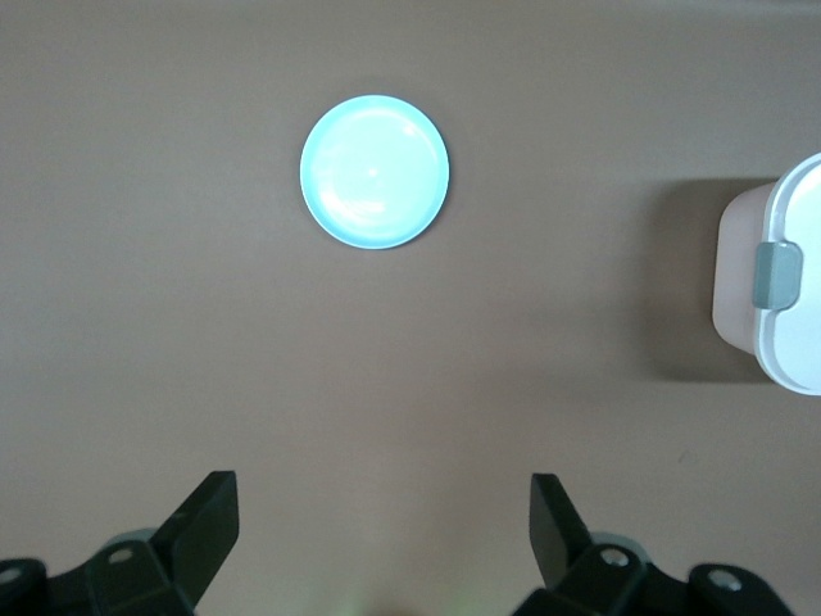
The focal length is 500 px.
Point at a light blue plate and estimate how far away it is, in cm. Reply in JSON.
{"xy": [375, 167], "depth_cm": 62.3}
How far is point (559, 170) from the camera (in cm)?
62.0
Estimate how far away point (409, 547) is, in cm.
69.8
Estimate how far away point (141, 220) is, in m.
0.654
